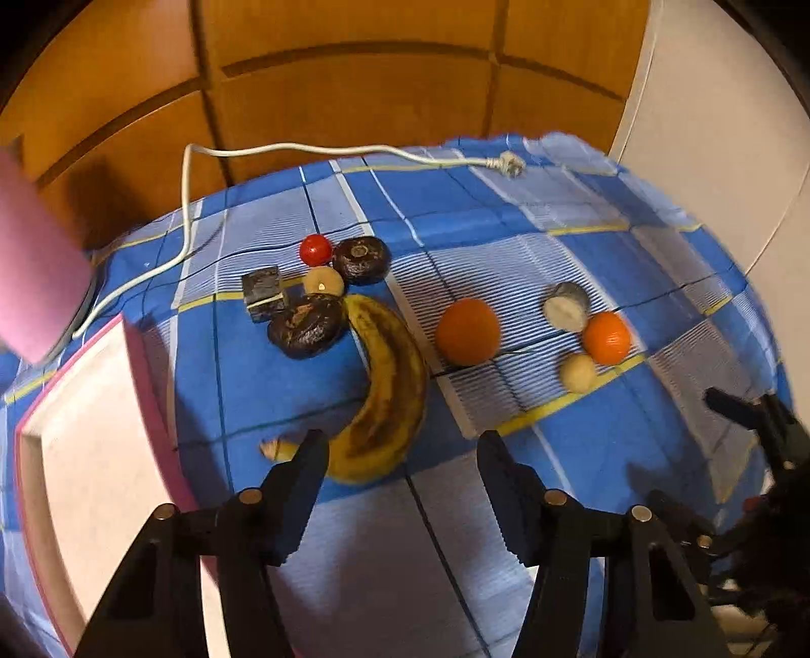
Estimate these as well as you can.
Suppose a cable pulls the dark brown round fruit seen at (x=361, y=261) and the banana toward the lens at the same speed. Does the banana arrive first?

Yes

A scan reads the image's pixels row by row starting from the bottom. Which does it reach first, the dark brown round fruit seen at (x=361, y=261) or the banana?

The banana

